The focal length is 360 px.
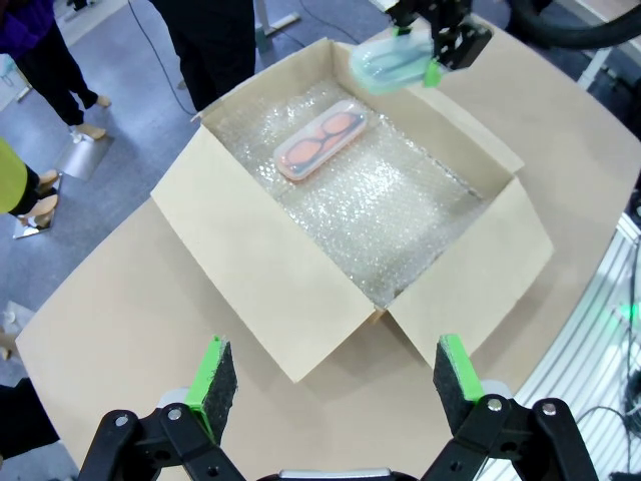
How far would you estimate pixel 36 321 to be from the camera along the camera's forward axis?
0.49 meters

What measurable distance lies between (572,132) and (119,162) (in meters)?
1.93

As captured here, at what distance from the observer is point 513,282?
409 millimetres

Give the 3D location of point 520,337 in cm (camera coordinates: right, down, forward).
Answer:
(28.0, 12.7, 44.7)

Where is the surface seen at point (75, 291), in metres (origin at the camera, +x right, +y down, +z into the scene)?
(-0.404, 0.074, 0.503)

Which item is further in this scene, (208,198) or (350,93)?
(350,93)

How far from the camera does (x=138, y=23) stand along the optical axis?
210.6cm

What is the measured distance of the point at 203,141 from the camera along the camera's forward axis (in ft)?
1.56

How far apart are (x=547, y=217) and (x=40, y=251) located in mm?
2122

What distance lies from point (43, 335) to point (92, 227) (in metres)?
1.29

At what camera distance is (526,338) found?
44.5 cm

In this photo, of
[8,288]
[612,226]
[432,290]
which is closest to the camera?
[432,290]

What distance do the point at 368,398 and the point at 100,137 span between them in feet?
6.54

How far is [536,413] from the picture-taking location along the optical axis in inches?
3.30

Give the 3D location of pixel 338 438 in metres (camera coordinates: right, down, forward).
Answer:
(0.022, 0.244, 0.418)

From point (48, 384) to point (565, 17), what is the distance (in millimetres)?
3770

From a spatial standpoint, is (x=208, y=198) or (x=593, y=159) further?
(x=593, y=159)

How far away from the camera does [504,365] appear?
1.429ft

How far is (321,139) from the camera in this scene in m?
0.54

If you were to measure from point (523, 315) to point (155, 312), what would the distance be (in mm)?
530

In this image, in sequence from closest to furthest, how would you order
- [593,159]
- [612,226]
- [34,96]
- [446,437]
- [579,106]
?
[446,437]
[612,226]
[593,159]
[579,106]
[34,96]

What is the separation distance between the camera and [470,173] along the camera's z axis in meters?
0.49

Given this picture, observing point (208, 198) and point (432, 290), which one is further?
point (208, 198)
